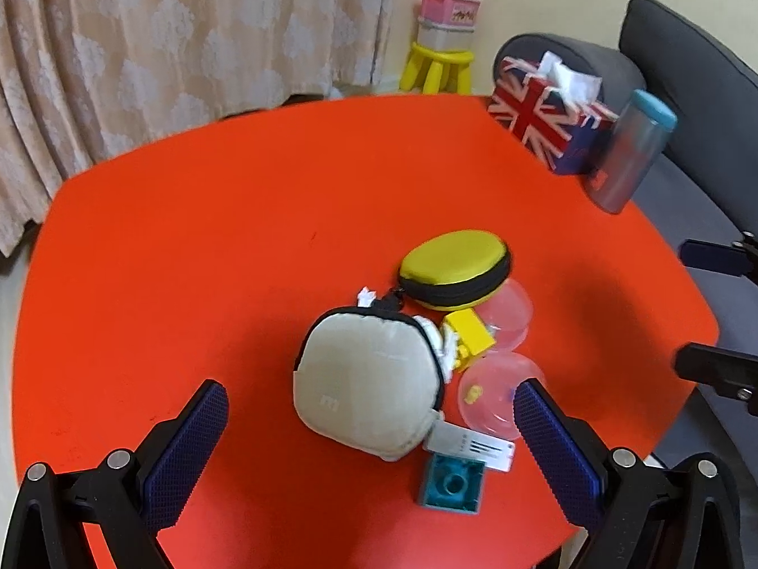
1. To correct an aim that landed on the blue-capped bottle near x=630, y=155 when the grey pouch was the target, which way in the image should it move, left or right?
Left.
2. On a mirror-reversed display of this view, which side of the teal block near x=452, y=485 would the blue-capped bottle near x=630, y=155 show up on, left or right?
Left.
